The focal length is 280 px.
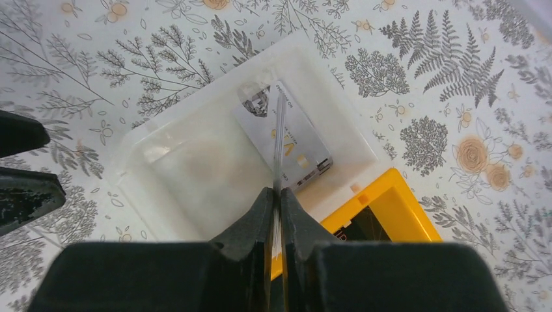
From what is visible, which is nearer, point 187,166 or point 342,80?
point 187,166

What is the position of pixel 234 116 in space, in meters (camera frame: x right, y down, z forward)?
(-0.042, -0.041, 0.265)

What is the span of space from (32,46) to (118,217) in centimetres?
16.5

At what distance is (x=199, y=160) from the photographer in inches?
10.06

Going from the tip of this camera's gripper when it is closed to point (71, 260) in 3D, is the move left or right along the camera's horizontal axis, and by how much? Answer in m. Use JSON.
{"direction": "left", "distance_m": 0.024}

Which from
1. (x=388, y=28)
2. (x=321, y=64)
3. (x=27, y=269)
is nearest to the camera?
(x=321, y=64)

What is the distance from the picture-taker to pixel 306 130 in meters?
0.26

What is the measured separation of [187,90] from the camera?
10.23 inches

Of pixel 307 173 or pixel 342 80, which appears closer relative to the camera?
pixel 307 173

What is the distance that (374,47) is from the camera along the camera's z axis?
0.30m

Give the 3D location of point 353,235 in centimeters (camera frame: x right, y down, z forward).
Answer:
(7.1, 7.2, 26.6)

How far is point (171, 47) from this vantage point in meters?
0.26

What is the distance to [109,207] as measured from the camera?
0.24 m

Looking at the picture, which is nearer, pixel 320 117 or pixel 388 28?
pixel 320 117

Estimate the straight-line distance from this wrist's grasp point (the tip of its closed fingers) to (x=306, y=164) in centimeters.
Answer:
11.6

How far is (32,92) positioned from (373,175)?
28.8cm

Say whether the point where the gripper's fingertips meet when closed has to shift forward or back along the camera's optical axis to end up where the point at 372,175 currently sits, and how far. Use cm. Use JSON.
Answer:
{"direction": "forward", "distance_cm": 5.3}

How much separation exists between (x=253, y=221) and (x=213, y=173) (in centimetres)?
16.9

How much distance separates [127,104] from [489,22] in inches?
15.85

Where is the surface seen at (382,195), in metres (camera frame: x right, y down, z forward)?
(0.084, 0.029, 0.229)

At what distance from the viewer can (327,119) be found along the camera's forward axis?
0.749ft

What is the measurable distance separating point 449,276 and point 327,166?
0.23m

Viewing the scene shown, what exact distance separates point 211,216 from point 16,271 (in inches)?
6.30

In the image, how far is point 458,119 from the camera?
0.31m

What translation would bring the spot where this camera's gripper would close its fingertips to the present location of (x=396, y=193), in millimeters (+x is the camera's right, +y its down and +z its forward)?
(87, 7, 56)

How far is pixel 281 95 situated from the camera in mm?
261

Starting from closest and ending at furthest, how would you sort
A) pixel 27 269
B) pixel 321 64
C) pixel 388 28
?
1. pixel 321 64
2. pixel 27 269
3. pixel 388 28
